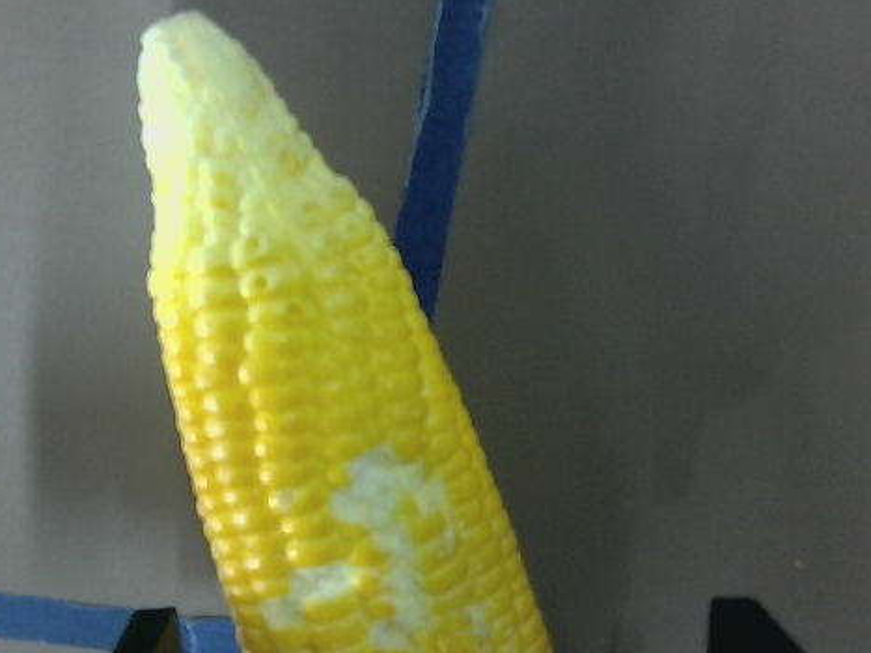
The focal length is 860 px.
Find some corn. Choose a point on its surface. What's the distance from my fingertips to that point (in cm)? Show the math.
Where the fingertips would meet: at (437, 623), depth ≈ 16.0 cm
Corn: at (392, 635), depth ≈ 13.0 cm
Ahead = object depth - fingertip depth = 13.0 - 16.0 = -3.0 cm
Right of the fingertips ≈ -0.9 cm
Down from the fingertips ≈ -0.9 cm
Distance = sqrt(ahead^2 + right^2 + down^2) = sqrt((-3.0)^2 + (-0.9)^2 + (-0.9)^2) = 3.3 cm
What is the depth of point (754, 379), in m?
0.174
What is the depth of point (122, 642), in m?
0.132
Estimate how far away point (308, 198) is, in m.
0.128
